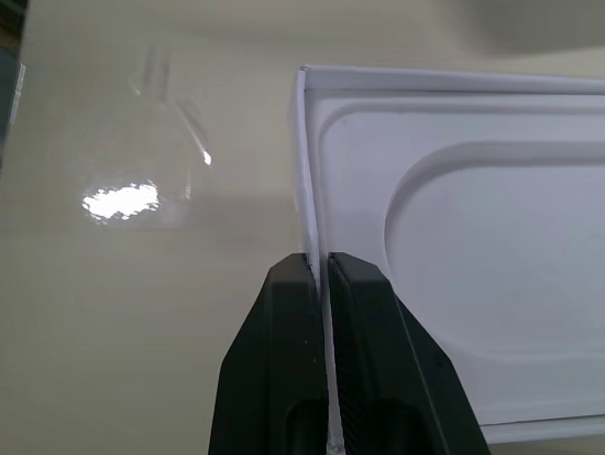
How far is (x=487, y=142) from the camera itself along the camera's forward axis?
0.122 m

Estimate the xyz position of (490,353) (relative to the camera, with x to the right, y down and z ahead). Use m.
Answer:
(0.043, 0.029, 0.102)

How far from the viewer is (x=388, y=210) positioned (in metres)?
0.111

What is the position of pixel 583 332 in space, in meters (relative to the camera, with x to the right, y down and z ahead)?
(0.069, 0.026, 0.108)

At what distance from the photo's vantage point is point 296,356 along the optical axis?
63 millimetres

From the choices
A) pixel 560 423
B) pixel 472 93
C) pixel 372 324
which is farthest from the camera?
pixel 472 93

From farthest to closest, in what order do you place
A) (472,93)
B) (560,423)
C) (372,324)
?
(472,93) > (560,423) > (372,324)

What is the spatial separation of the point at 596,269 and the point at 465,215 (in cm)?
3.7

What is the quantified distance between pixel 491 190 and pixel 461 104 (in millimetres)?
27

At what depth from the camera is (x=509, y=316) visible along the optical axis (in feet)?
0.351

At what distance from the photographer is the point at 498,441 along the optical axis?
91 millimetres

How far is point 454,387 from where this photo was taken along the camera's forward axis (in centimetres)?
6.4

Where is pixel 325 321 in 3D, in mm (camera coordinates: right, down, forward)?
(4, 19, 87)

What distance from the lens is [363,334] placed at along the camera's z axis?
65mm

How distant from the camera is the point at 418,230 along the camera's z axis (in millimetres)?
112

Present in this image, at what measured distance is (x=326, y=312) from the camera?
8.7 centimetres

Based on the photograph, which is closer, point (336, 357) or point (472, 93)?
point (336, 357)

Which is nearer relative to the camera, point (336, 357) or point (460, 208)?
point (336, 357)

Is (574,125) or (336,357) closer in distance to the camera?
(336,357)

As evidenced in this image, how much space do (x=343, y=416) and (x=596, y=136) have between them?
0.112m

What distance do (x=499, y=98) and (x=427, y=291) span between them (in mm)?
64

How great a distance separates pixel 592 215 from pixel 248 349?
0.105 metres
